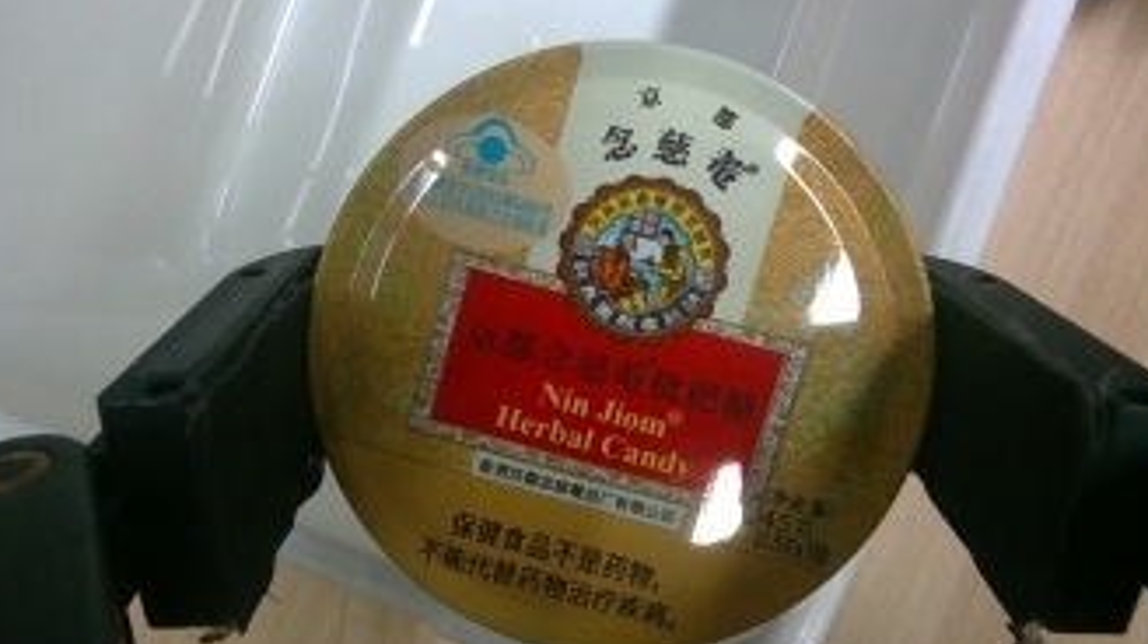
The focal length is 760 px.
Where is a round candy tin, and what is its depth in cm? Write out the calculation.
Position in the image: (624, 302)
Opposite edges: (313, 348), (929, 348)
Span in pixels = 929 − 313 = 616 px
Actual span ≈ 6.8 cm
Distance = focal length × actual span / span in pixels = 760 × 6.8 / 616 = 8.4 cm
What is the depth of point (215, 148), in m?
0.242
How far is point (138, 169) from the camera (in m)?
0.224
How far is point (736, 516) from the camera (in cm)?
8.4
